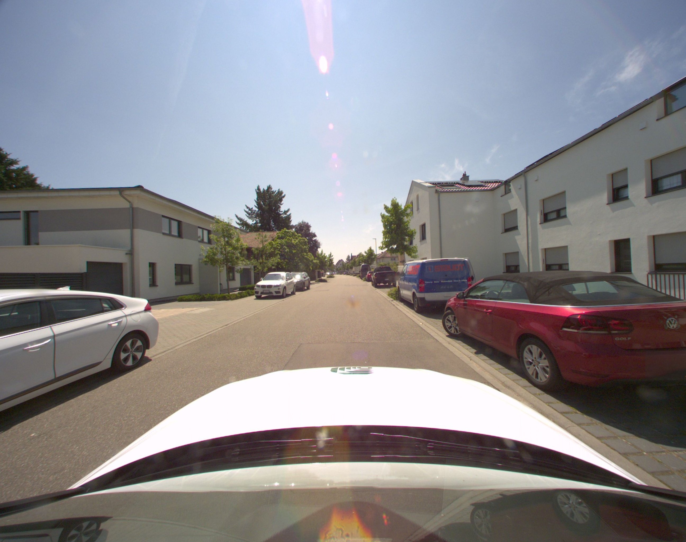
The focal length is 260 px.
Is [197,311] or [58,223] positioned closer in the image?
[197,311]

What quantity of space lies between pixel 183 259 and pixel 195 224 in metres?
3.33

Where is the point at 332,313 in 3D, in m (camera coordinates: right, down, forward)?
(-0.57, 1.57, 9.27)

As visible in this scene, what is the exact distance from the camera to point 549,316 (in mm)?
3071

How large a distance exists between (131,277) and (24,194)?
6861mm

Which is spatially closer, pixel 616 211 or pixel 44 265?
pixel 616 211

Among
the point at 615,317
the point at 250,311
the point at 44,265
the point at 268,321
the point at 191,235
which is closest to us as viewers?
the point at 615,317

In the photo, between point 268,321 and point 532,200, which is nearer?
point 268,321

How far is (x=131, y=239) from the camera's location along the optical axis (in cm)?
1441

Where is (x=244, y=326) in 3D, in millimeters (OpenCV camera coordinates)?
(-3124, 1708, 7802)

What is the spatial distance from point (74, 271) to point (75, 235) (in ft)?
14.7

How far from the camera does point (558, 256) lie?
14.2 m

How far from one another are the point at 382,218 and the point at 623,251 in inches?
428

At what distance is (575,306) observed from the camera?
291 centimetres

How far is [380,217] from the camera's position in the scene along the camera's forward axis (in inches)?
591

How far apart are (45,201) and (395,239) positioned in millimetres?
19789

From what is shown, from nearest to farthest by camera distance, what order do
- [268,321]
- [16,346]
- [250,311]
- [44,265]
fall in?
[16,346] < [268,321] < [250,311] < [44,265]

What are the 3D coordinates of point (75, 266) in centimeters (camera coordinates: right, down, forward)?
(-1250, -12, 1176)

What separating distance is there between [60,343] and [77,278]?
1149cm

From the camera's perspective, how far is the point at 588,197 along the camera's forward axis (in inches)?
476

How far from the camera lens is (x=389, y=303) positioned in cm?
1202

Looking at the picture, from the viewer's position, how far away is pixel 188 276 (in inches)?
772

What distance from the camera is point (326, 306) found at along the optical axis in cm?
1125
